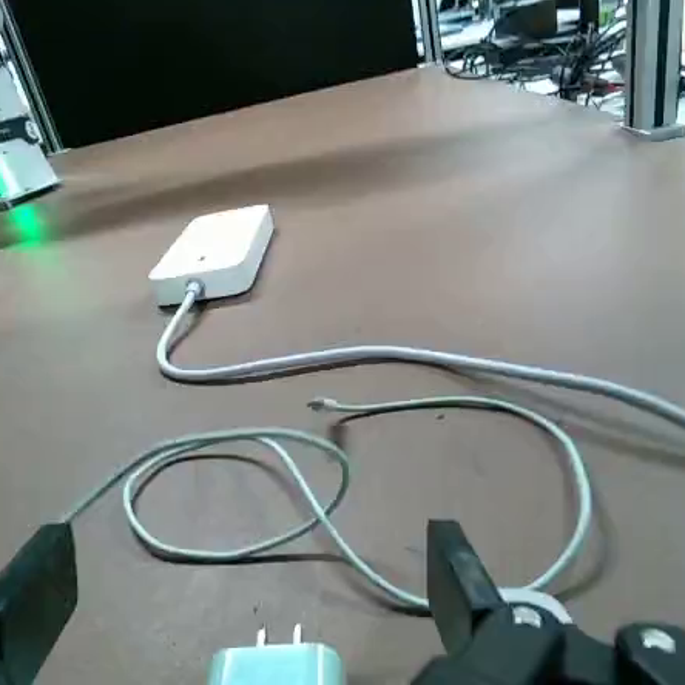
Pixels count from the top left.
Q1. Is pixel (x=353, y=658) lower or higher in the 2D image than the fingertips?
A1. Lower.

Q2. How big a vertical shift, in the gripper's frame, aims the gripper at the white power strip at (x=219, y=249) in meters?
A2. Up: 0.071 m.

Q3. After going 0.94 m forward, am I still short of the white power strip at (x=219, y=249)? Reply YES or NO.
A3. NO.

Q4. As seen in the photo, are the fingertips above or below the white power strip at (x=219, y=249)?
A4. Below.

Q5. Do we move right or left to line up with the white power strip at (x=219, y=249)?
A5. Left.

